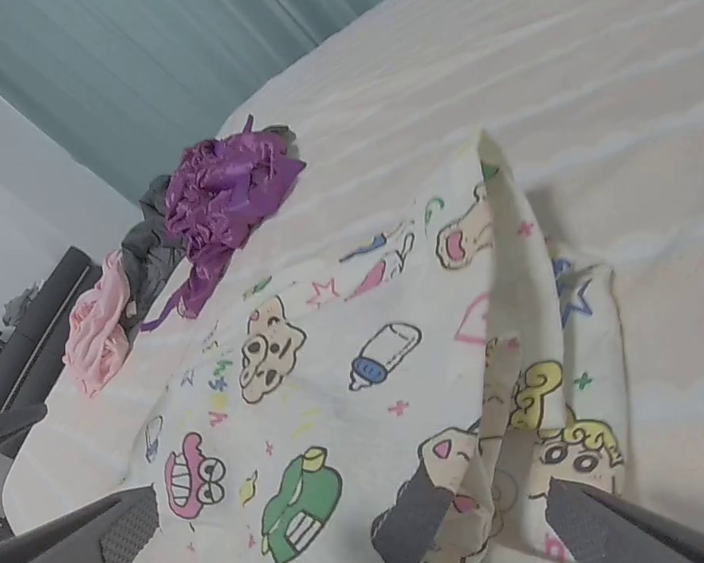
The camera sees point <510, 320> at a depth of 16.0 cm.
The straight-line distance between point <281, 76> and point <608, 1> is 116.0 cm.
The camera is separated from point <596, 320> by 16.1 cm.
